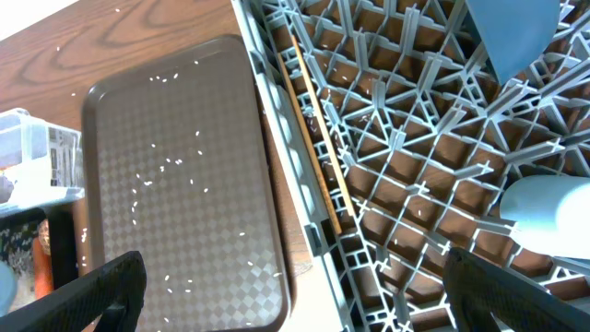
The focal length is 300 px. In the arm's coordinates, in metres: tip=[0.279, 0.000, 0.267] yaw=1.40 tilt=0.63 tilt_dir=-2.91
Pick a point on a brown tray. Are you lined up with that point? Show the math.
Brown tray: at (175, 160)
Spot straight below the gripper: (355, 228)
Gap right in the picture ≈ -0.256 m
Gap up in the picture ≈ 0.091 m
Picture right, in the arm's axes = (cos(yaw), sin(yaw)) = (cos(1.40), sin(1.40)) = (0.170, 0.985)
Picture up, in the arm's axes = (-sin(yaw), cos(yaw)) = (-0.985, 0.170)
Move = gap right × picture right + gap up × picture up = -0.256 × (0.170, 0.985) + 0.091 × (-0.985, 0.170) = (-0.133, -0.237) m
Target = tip + move = (0.279, 0.000) + (-0.133, -0.237) = (0.146, -0.237) m
Distance to move = √((-0.133)² + (-0.237)²) = 0.272 m
Lined up (within 0.02 m)? 0.272 ≥ 0.02, so no
